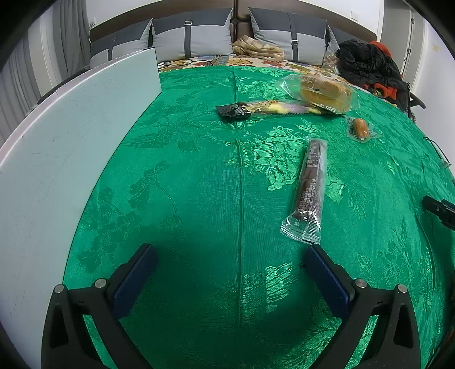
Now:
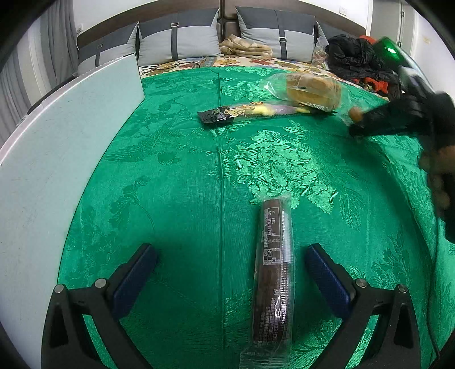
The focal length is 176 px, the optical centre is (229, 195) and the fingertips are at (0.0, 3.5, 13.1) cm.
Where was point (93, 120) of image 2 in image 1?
[115, 106]
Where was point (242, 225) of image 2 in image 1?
[260, 208]
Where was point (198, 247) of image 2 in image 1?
[219, 226]
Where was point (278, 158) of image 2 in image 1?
[292, 152]
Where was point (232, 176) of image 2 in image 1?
[250, 165]
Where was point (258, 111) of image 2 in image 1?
[274, 109]
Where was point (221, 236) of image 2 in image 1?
[241, 216]
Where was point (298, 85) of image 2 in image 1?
[313, 87]
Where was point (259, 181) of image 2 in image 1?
[275, 170]
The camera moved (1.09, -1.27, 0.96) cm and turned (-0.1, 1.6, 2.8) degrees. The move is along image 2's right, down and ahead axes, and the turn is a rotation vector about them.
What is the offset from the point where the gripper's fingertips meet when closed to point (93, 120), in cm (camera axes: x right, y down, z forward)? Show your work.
Same point in image 1: (115, 106)
Lens distortion: too large to triangulate
Depth ≈ 14.9 cm
Right of the camera ≈ -16.2 cm
Down from the camera ≈ -9.0 cm
Offset = (right, down, depth) − fingertips = (-16.2, -9.0, 14.9) − (0.0, 3.5, 13.1) = (-16.2, -12.5, 1.8) cm
Between the fingers? no
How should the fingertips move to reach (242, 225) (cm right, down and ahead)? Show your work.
Same point in image 1: (260, 208)
Lens distortion: small
With the camera's turn undone = (260, 208) rotated by (0.1, -1.6, -2.8) degrees = (256, 206)
Shift in y = 206 − 225 = -19 px
Pixels from centre = 206 − 195 = 11 px
Depth = (focal length × move down − pixels from centre × move ahead) ÷ shift = (176 × (-1.27) − 11 × 0.96) ÷ (-19) = (-223.52 − 10.56) ÷ (-19) = -234.08 ÷ (-19) = 12.3 cm
Right of the camera = (x − centre x) × depth ÷ focal length = (242 − 229) × 12.3 ÷ 176 = 0.9 cm
Down from the camera = (y − centre y) × depth ÷ focal length = (225 − 195) × 12.3 ÷ 176 = 2.1 cm
Offset = (right, down, depth) − fingertips = (0.9, 2.1, 12.3) − (0.0, 3.5, 13.1) = (0.9, -1.4, -0.8) cm
Between the fingers? maybe
